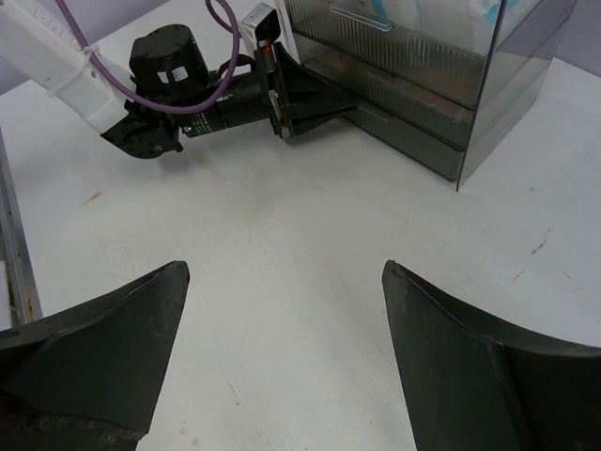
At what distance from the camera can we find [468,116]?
315 mm

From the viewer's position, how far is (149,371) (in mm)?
114

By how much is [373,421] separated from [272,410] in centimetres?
8.7

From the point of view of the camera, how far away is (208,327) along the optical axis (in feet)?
1.230

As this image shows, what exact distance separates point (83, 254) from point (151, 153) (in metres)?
0.155

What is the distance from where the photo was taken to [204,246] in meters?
0.427

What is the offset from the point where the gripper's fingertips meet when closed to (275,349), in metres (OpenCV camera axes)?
(-0.018, 0.096, 0.200)

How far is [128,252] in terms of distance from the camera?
446 millimetres

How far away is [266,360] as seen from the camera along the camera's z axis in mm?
346

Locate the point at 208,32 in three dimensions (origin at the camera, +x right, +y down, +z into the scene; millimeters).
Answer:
(-168, -362, 665)

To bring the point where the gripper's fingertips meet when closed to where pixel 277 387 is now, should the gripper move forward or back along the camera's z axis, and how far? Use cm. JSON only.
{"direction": "forward", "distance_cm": 18.2}

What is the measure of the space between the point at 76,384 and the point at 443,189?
1.275 feet

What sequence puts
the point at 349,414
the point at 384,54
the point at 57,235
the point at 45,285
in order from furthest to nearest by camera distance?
the point at 57,235, the point at 45,285, the point at 384,54, the point at 349,414

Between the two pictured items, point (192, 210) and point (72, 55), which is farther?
point (192, 210)

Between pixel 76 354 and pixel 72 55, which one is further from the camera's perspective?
pixel 72 55

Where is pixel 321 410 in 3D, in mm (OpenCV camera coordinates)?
(18, 154, 314)

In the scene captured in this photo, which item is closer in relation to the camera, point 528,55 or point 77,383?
point 77,383

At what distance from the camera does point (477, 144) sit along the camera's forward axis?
14.00 inches

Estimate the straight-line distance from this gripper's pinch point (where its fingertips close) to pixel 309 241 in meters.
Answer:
0.253

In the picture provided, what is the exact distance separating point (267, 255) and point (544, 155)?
320 millimetres

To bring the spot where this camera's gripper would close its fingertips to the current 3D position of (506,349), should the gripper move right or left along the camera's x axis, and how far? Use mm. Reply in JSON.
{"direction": "right", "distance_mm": 43}

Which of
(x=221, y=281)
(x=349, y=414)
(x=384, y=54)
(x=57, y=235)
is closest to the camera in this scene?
(x=349, y=414)

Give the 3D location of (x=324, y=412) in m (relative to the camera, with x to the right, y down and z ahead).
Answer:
(0.020, 0.155, 0.313)

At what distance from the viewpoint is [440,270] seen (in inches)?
13.95

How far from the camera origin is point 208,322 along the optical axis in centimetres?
37.7

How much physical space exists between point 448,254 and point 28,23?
1.434ft

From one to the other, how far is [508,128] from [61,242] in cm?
56.6
